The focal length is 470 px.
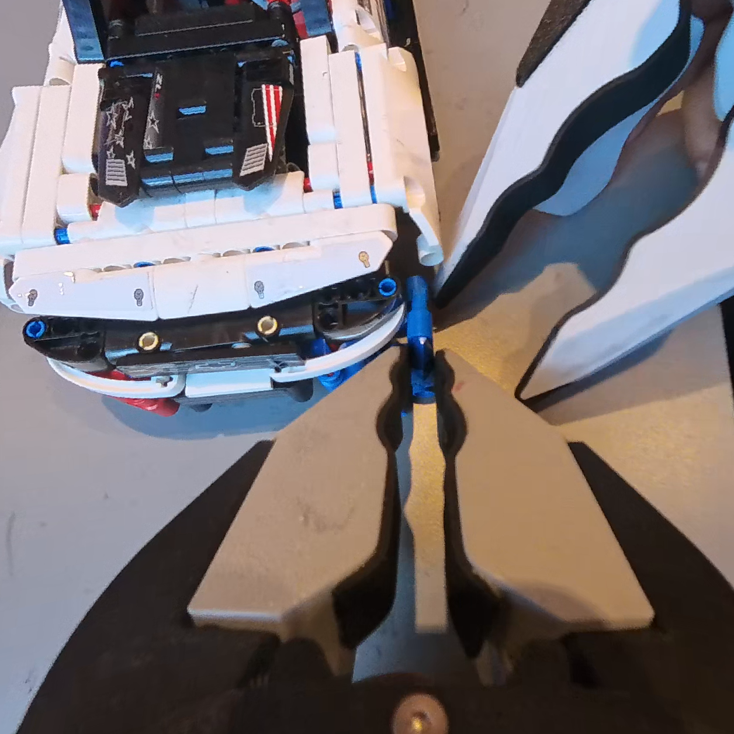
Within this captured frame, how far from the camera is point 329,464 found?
90 millimetres

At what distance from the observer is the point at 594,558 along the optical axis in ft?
0.217

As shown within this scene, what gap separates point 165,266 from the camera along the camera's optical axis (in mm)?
132

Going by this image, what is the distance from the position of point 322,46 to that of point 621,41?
84 millimetres

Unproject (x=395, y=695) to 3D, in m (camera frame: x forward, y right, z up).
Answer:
(0.050, 0.003, -0.037)

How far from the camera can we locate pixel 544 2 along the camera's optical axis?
0.210m

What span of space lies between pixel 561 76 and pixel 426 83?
9.3 centimetres

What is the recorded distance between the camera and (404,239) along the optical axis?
0.141 m

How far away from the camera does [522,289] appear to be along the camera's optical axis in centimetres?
16.5

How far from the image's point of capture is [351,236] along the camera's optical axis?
0.125 meters

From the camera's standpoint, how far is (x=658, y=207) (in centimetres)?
16.8

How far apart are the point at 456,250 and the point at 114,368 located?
0.103 meters

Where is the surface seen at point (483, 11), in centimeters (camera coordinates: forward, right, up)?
(21.3, 5.3, 15.5)

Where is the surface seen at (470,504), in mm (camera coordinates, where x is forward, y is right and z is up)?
(78, 18, -24)

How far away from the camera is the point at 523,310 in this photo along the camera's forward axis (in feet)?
0.533
